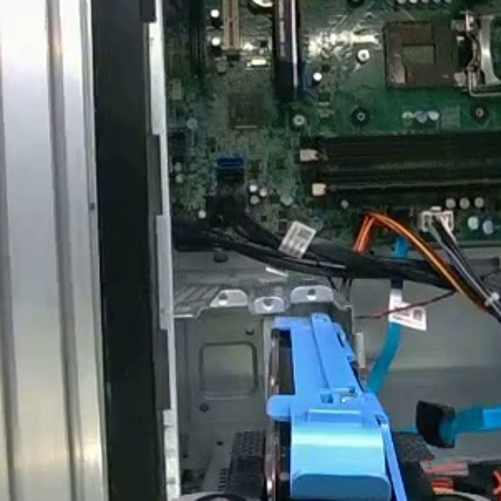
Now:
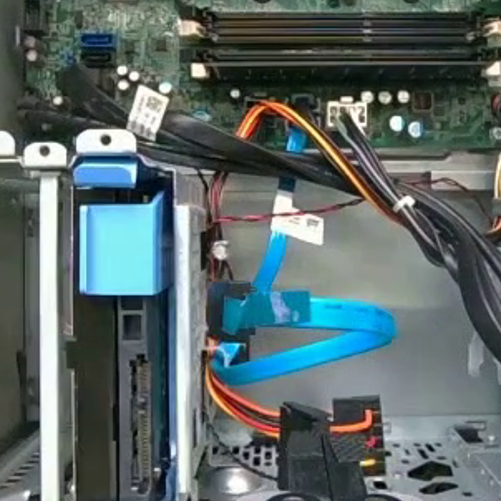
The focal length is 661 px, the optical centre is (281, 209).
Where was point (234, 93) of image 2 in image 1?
[344, 204]
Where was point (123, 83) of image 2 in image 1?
[254, 198]
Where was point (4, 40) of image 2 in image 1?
hidden
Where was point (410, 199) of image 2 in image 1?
[496, 295]
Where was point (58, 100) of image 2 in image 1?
[202, 214]
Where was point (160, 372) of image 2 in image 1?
hidden
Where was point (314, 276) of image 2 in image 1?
[405, 343]
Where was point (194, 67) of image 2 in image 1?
[315, 186]
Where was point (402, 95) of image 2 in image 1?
[478, 201]
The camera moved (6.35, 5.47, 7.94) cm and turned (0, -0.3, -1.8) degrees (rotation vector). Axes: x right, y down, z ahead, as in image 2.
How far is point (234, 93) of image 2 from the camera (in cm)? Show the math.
Same point in image 1: (344, 204)
Lens distortion: small
Corrected for the turn = (344, 204) rotated by (0, 0.3, 1.8) degrees = (348, 206)
Parallax in x = 348 - 234 = 114 px
Pixels from centre = 348 - 281 = 67 px
Depth = (focal length × move right - pixels from centre × move ahead) / parallax = (661 × 6.35 - 67 × 7.94) / 114 = (4197.35 - 531.98) / 114 = 3665.37 / 114 = 32.2 cm
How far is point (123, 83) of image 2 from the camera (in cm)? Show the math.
Same point in image 1: (254, 198)
Lens distortion: small
Corrected for the turn = (254, 198) rotated by (0, 0.3, 1.8) degrees = (258, 197)
Parallax in x = 258 - 123 = 135 px
Pixels from centre = 258 - 281 = -23 px
Depth = (focal length × move right - pixels from centre × move ahead) / parallax = (661 × 6.35 - (-23) × 7.94) / 135 = (4197.35 - (-182.62)) / 135 = 4379.97 / 135 = 32.4 cm
